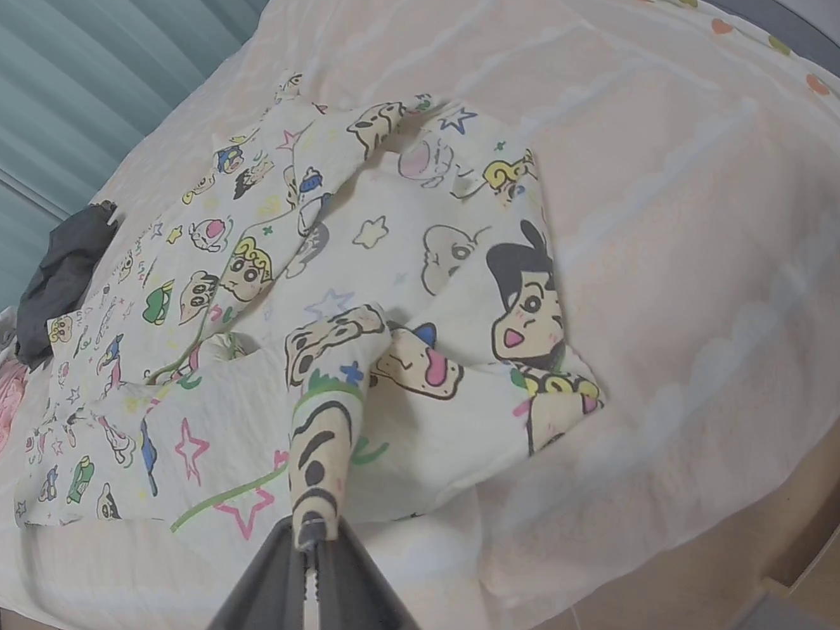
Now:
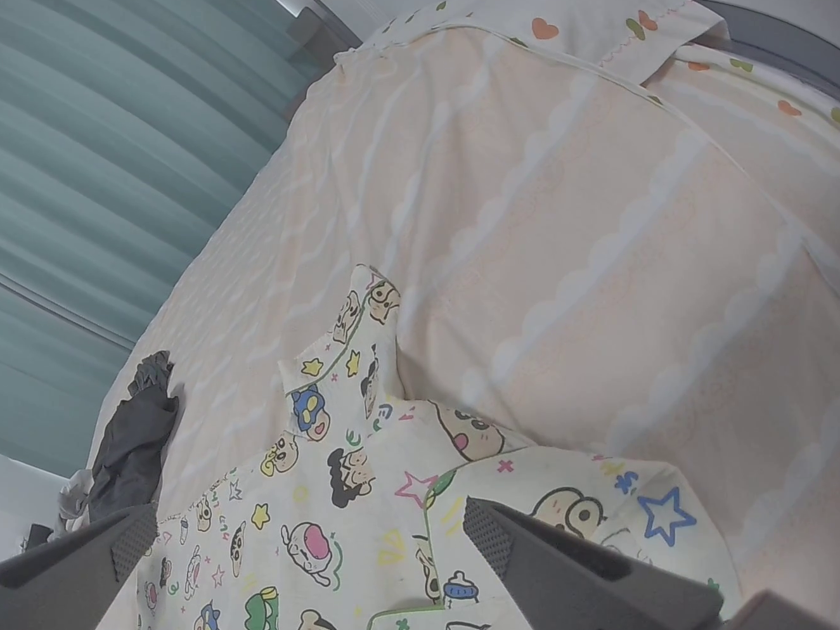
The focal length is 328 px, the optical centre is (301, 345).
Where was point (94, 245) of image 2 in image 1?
[52, 114]
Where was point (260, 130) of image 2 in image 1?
[238, 26]
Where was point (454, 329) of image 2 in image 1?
[339, 85]
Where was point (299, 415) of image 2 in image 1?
[221, 165]
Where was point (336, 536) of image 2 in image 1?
[231, 215]
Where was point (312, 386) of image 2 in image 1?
[235, 146]
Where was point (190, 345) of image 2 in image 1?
[136, 186]
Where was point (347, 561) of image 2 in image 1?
[235, 226]
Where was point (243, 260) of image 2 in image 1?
[199, 115]
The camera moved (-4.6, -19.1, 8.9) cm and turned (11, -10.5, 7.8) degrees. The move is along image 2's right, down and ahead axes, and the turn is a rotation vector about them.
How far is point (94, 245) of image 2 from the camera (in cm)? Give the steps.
Match in image 1: (52, 114)
Lens distortion: too large to triangulate
Depth ≈ 134.0 cm
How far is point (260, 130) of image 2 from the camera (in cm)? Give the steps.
Match in image 1: (238, 26)
Lens distortion: too large to triangulate
Depth ≈ 124.6 cm
